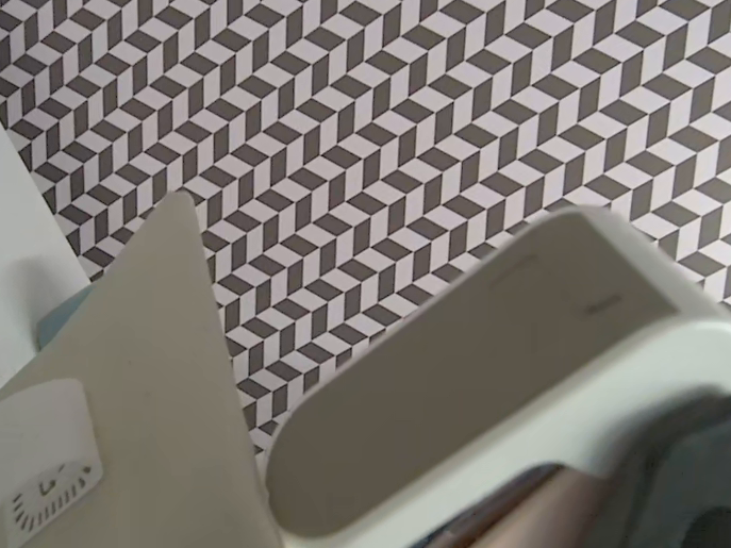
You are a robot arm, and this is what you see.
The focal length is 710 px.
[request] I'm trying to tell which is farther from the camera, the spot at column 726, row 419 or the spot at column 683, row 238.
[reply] the spot at column 683, row 238
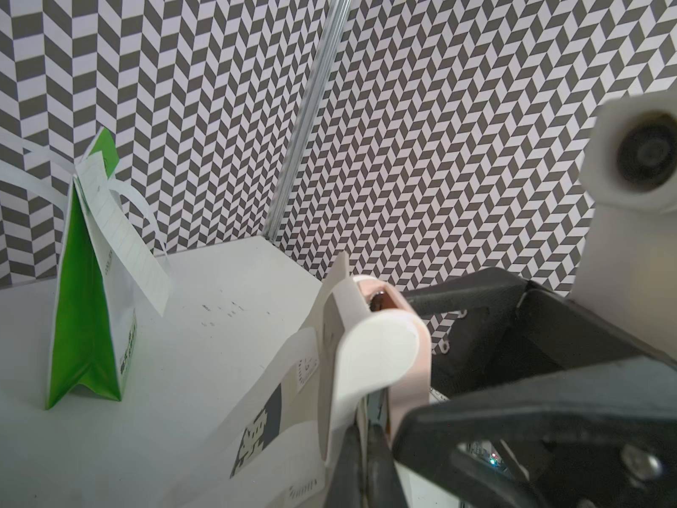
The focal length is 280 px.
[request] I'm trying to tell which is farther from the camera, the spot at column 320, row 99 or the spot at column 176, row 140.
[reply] the spot at column 320, row 99
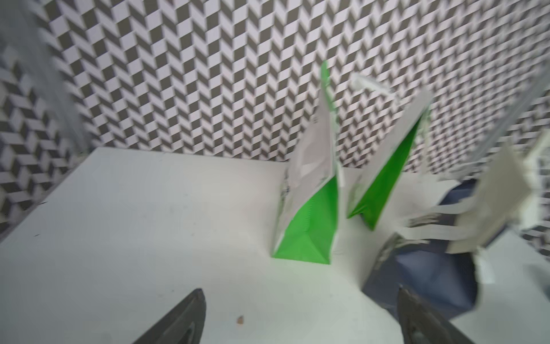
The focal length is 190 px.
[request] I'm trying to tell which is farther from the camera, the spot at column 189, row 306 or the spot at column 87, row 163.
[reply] the spot at column 87, row 163
